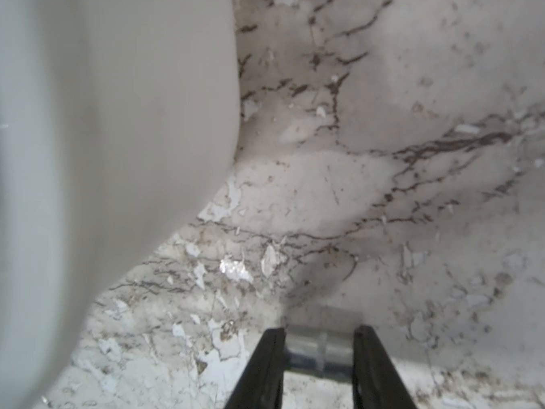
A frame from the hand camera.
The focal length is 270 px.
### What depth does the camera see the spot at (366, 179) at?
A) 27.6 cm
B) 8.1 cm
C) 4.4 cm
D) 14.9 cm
B)

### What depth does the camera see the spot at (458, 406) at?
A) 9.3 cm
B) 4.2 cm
A)

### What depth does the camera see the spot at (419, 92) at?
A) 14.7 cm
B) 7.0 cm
B)

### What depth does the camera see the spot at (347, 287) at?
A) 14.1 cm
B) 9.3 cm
B)

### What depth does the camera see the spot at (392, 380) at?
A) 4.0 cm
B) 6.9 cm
B)

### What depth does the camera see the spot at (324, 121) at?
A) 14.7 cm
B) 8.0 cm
B)

